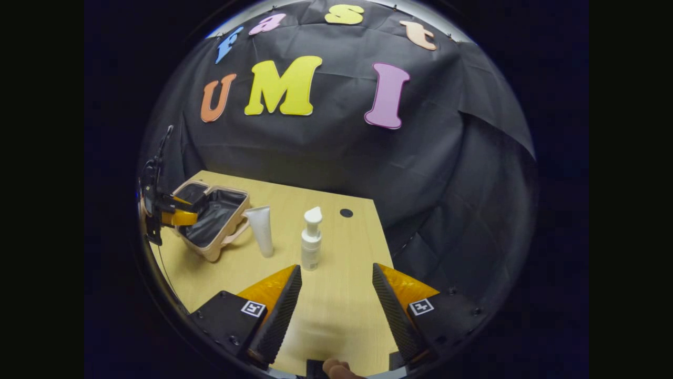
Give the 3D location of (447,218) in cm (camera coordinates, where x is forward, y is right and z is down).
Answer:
(76.2, 58.5, 7.5)

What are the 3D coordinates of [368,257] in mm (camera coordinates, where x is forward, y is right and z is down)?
(496, 104, 179)

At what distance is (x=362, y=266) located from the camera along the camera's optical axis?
458 millimetres

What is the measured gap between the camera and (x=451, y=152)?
665mm

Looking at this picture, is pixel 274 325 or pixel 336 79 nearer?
pixel 274 325

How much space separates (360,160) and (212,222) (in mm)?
631

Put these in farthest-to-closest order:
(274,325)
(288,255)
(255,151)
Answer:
(255,151) > (288,255) > (274,325)

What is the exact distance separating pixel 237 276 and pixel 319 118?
66.9cm

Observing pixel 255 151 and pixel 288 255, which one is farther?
pixel 255 151

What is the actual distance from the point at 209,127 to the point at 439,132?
1.082 m

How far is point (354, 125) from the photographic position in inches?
24.66

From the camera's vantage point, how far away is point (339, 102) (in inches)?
22.37

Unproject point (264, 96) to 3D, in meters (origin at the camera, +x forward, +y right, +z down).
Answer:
(0.541, -0.294, -0.514)

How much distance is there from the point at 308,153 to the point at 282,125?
181 millimetres

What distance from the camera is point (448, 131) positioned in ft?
2.003

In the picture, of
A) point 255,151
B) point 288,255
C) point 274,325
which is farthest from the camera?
point 255,151

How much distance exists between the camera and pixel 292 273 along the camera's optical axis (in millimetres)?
127

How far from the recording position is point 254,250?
42.5cm

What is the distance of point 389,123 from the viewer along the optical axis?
613 millimetres

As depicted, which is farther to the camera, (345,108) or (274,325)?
(345,108)

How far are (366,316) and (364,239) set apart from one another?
0.296 metres

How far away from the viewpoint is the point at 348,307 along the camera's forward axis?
13.06 inches

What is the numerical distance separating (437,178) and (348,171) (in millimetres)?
457
